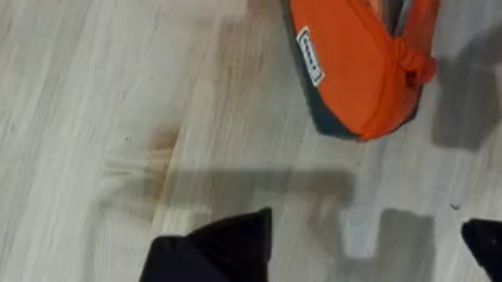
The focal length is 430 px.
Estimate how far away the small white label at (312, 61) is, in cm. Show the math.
Real span ≈ 3.6 cm
Opposite edges: (301, 30), (319, 82)
Span in pixels = √((319 - 301)² + (82 - 30)²) = 55 px
Distance = focal length × real span / span in pixels = 430 × 3.6 / 55 = 28.1 cm
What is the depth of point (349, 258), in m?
0.335
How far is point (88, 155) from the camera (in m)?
0.322
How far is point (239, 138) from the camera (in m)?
0.329
